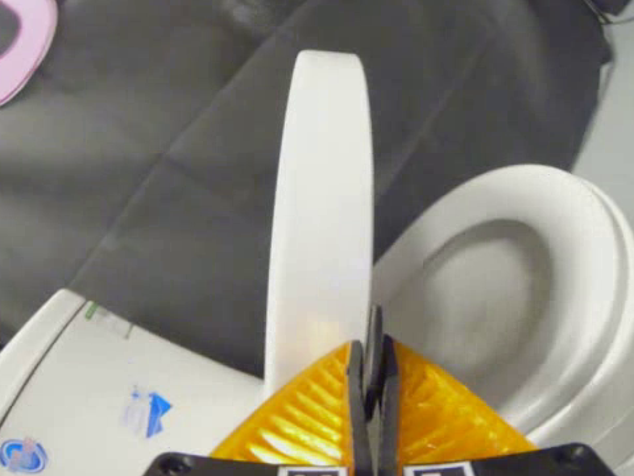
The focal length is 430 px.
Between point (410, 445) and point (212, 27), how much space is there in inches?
29.02

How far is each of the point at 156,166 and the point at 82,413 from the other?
45.8cm

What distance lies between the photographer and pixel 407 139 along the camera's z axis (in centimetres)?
76.0

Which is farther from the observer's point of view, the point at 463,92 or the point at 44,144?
the point at 463,92

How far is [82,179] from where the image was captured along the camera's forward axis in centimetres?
63.6

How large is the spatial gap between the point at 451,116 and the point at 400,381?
0.77m

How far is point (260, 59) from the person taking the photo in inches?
26.30

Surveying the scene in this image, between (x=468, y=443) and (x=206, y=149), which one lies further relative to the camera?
(x=206, y=149)

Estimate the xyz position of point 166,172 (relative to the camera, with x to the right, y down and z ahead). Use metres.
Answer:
(-0.248, -0.116, 0.670)

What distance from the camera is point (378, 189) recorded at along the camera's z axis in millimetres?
762

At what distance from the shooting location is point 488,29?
75.3 centimetres

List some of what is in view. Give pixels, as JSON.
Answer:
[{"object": "upright toilet lid", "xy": [320, 216]}]

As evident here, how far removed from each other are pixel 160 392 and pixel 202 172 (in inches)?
15.74

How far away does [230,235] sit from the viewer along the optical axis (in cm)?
71.3

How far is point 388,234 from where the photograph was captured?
78.1cm

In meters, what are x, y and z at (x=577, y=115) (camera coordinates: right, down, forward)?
(0.604, -0.313, 0.832)

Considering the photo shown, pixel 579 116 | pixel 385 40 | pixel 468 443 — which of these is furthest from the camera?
pixel 579 116

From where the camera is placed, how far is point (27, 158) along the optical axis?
0.60 m
